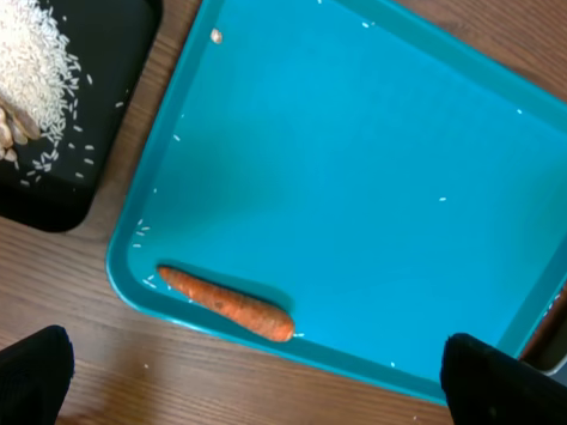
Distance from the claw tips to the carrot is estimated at 9.4 in.
